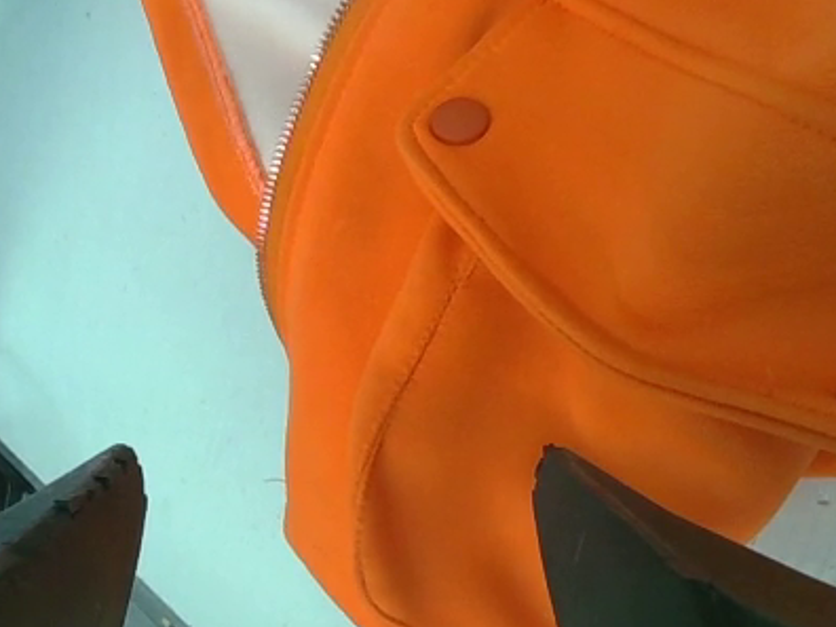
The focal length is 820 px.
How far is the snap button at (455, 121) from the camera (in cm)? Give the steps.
Physical span ~ 1.6 cm
Edges: (429, 121), (490, 121)
Span in pixels = 490 - 429 = 61 px
Distance from the camera = focal length * physical span / span in pixels = 820 * 1.6 / 61 = 21.5 cm
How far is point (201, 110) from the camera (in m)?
0.30
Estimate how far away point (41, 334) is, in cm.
50.5
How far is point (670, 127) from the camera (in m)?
0.19
